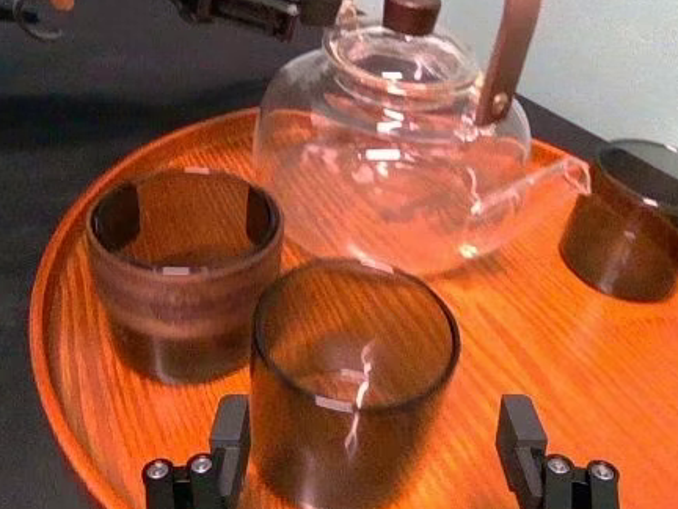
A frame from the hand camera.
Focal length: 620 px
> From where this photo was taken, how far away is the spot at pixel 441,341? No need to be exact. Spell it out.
twenty centimetres
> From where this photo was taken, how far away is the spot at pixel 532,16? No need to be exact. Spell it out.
twenty-four centimetres
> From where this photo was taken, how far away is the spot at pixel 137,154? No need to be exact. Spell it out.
thirty-five centimetres
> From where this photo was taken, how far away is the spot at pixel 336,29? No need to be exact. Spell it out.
thirty-one centimetres
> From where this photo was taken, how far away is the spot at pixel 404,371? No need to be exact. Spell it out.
twenty-three centimetres
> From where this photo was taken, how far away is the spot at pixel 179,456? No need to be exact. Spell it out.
twenty-two centimetres
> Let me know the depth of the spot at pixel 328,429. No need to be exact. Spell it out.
eighteen centimetres
